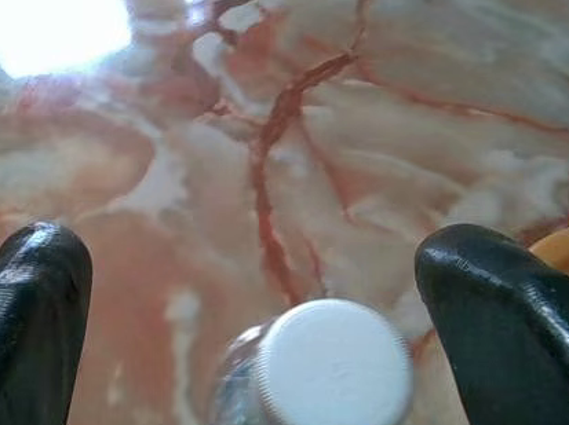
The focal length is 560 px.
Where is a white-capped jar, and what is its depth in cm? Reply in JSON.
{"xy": [312, 400], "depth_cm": 9.7}
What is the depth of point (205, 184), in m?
0.281
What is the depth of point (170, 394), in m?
0.228
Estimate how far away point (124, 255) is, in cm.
26.1
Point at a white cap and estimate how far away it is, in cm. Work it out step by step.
Position in the image: (332, 363)
Opposite edges: (255, 380), (411, 380)
Size in pixels = 411 - 255 = 156 px
Actual size ≈ 2.7 cm
Depth = focal length · actual size / size in pixels = 560 · 2.7 / 156 = 9.7 cm
